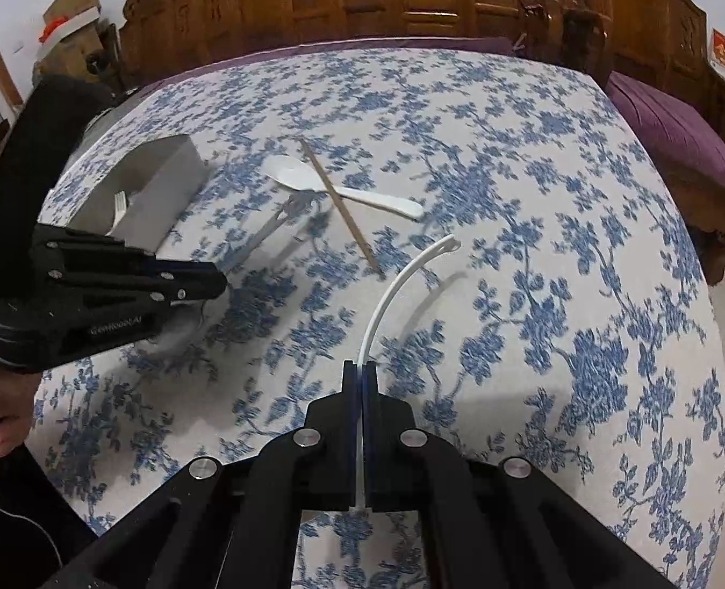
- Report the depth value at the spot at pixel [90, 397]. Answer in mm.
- About 193 mm
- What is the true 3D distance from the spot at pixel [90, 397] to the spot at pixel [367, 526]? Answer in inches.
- About 9.3 in
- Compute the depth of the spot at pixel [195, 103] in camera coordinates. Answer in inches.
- About 19.9 in
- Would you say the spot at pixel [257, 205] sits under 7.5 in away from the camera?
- No
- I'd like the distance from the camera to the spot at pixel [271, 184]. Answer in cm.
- About 29.7 cm
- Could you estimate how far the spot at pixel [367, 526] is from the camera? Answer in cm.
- About 13.8 cm
